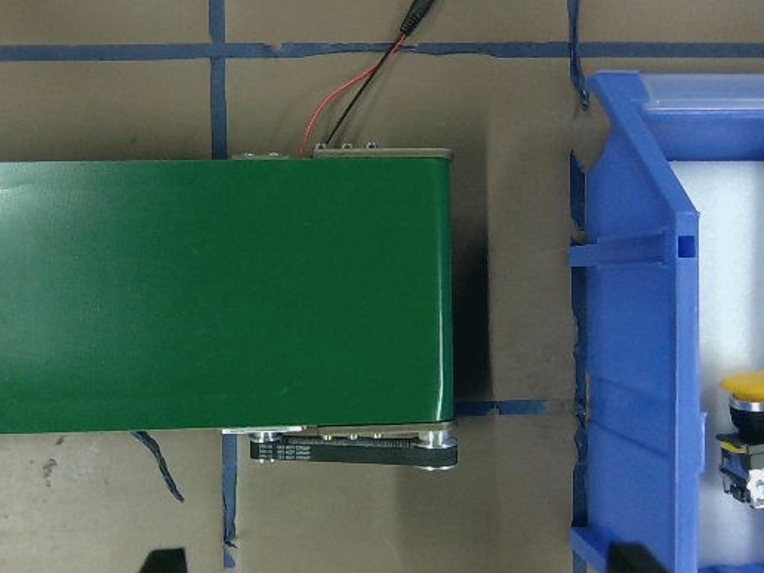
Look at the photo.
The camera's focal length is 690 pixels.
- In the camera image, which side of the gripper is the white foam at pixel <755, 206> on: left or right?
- right
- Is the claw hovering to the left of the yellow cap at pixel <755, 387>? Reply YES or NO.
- YES
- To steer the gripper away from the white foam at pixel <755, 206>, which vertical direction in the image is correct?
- down
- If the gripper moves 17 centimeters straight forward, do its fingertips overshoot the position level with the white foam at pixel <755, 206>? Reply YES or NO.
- NO
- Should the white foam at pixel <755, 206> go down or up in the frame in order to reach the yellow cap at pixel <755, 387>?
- down
